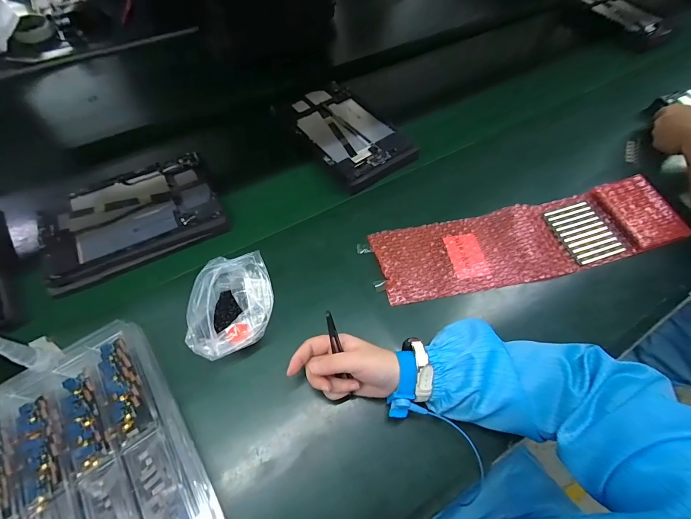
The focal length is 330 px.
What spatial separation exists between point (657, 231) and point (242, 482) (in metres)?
0.663

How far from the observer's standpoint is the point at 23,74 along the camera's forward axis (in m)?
0.709

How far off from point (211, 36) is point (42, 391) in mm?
777

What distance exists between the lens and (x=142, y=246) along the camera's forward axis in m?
0.468

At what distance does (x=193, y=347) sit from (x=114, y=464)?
0.123 metres

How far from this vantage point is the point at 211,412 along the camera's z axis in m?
0.376

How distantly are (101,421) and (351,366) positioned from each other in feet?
0.865

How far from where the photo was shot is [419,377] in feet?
1.137

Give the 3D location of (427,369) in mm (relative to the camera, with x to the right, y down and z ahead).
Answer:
(85, 114, 343)

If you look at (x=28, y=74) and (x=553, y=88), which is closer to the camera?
(x=28, y=74)

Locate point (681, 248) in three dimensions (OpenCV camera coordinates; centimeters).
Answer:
(50.6, -1.6, 49.7)

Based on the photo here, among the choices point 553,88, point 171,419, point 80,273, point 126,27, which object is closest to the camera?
point 171,419

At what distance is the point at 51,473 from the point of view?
1.038ft

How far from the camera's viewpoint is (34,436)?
33.5 centimetres

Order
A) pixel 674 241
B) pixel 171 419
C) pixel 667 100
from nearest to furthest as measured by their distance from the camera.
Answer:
1. pixel 171 419
2. pixel 674 241
3. pixel 667 100

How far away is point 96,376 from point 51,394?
0.151 ft

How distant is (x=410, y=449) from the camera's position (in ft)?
1.160

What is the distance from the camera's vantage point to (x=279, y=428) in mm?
369

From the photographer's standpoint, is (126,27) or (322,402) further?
(126,27)

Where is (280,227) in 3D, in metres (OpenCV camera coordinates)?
(-0.099, -0.049, 0.501)

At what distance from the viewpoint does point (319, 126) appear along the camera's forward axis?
604 millimetres

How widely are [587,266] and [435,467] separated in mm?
361

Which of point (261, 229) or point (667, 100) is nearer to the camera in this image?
point (261, 229)
